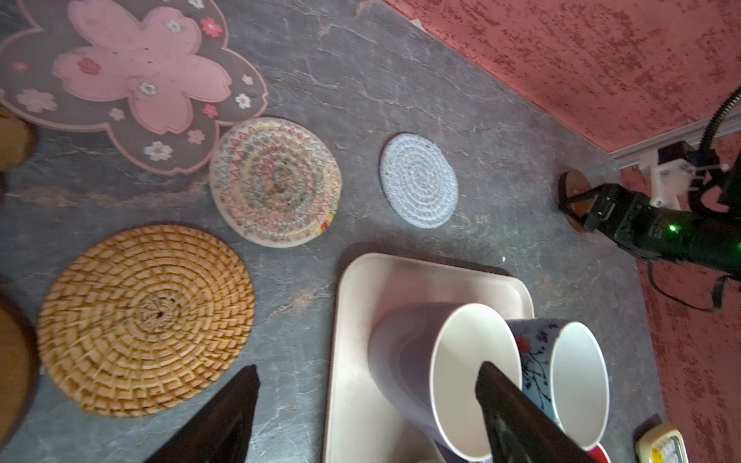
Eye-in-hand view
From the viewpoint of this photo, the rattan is 0.163m away.
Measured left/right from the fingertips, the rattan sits 0.136m left.
